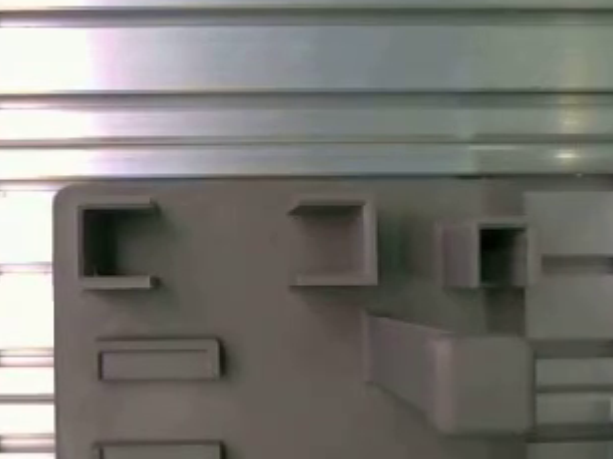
how far away is the tray located at <274, 376> from the camera in this shot
[inches]
about 14.3 inches
Check which of the surface at <170, 198> and the surface at <514, 362> is farther from the camera.
the surface at <170, 198>
What depth would a depth sensor at the camera report for the surface at <144, 386>? [inches]
about 14.0 inches
How much distance separates the camera from the surface at <86, 338>? [inches]
about 13.9 inches
